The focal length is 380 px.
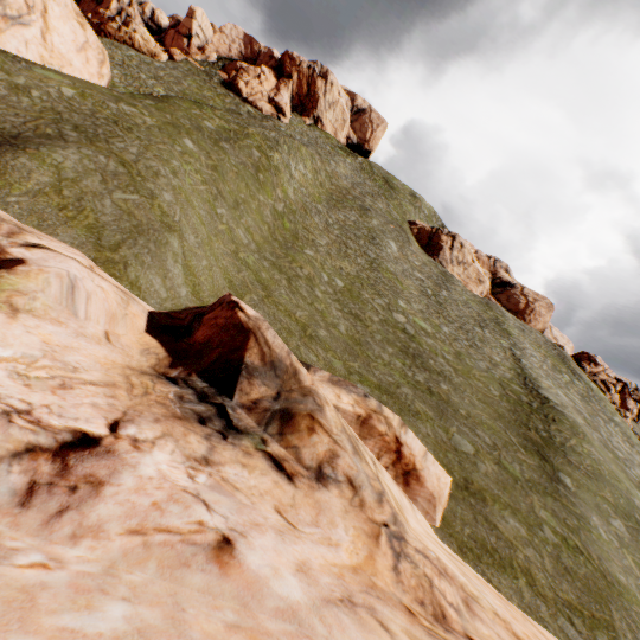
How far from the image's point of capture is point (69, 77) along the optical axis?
70.1ft

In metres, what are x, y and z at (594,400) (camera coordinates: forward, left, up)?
(41.29, -28.11, -8.06)

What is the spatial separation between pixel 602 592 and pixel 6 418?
63.2 feet

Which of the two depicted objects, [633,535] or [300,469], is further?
[633,535]

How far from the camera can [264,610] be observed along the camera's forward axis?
13.6ft

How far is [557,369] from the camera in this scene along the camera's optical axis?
141ft

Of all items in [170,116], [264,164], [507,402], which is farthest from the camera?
[264,164]

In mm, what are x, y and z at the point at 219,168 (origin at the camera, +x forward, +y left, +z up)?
(25429, 6985, 10548)

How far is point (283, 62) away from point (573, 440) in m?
73.1

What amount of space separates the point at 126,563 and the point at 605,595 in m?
17.6

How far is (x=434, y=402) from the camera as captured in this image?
868 inches

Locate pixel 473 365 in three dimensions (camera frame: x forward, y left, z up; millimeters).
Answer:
(30595, -11891, -3447)

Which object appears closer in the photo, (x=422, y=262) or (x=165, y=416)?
(x=165, y=416)

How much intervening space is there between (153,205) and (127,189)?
1.19 metres

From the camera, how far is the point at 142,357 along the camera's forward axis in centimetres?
1027

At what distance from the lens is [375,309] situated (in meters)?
29.7

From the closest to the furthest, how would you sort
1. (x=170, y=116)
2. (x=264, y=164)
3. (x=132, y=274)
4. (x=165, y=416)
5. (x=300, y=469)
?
1. (x=165, y=416)
2. (x=300, y=469)
3. (x=132, y=274)
4. (x=170, y=116)
5. (x=264, y=164)

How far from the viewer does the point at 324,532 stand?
22.9ft

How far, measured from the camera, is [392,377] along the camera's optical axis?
22243 millimetres

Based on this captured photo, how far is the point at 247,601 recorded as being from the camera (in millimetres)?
4190

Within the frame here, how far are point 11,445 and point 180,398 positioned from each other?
12.4 feet

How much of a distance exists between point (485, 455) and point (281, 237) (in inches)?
768

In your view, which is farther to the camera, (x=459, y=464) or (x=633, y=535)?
(x=633, y=535)
